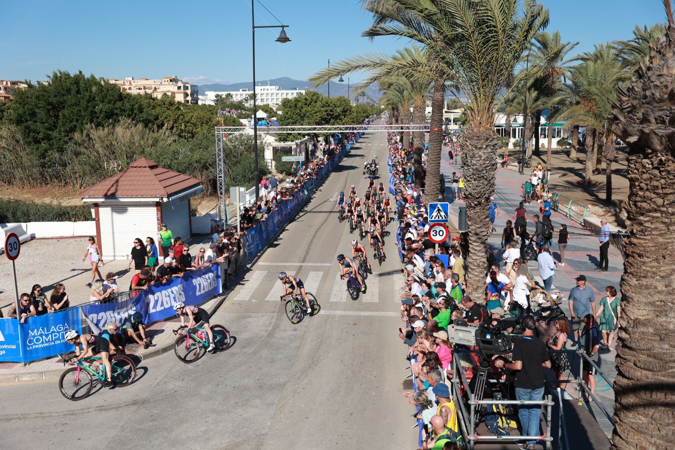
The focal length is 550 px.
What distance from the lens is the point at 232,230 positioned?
1964 centimetres

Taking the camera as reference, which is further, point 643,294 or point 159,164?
point 159,164

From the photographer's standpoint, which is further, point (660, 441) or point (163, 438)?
point (163, 438)

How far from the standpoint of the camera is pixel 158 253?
20.8 metres

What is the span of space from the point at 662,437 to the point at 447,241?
566 inches

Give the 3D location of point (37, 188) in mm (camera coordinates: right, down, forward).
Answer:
(-23475, -2877, 43069)

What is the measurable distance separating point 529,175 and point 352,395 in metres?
41.3

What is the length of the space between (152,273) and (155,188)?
20.3 ft

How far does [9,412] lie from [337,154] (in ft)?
152

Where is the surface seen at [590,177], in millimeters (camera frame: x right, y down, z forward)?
(18881, -3546, 41125)

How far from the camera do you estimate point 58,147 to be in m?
46.2

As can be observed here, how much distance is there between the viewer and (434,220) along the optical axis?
16.3 meters

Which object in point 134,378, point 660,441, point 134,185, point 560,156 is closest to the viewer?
point 660,441

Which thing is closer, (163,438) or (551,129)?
(163,438)

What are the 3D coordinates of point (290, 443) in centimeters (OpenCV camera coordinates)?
(-77, 359, 905)

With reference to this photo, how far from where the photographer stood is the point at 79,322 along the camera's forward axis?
1261cm

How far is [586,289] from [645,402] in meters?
6.84

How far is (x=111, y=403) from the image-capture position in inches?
415

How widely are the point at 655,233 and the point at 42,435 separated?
31.9 feet

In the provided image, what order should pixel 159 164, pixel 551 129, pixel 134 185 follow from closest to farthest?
1. pixel 134 185
2. pixel 159 164
3. pixel 551 129

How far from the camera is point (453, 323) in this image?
10.6 meters

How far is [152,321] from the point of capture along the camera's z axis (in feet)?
47.4

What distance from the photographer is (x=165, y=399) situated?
1058 cm
